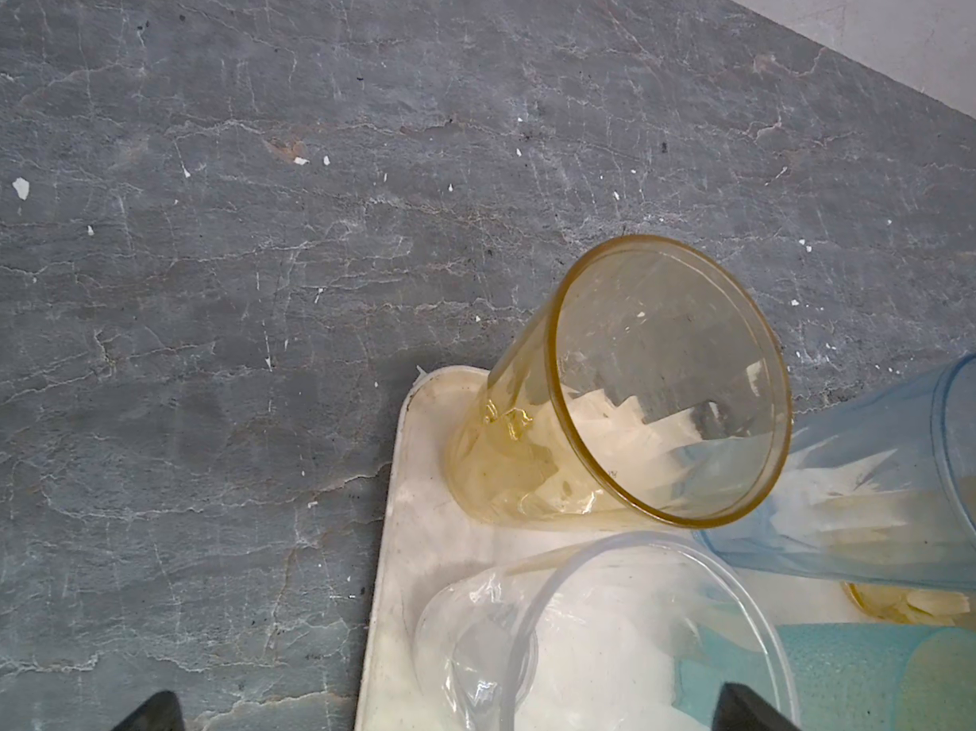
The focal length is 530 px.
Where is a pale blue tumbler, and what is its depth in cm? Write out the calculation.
Pixel: (936, 487)
Edge pixels: (896, 583), (912, 378)
Size in the image = √((912 - 896)² + (583 - 378)²) = 206 px
Physical size ≈ 7.6 cm
Depth = focal length · physical size / size in the image = 530 · 7.6 / 206 = 19.6 cm
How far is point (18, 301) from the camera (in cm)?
23.8
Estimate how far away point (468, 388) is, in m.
0.29
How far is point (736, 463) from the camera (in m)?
0.17
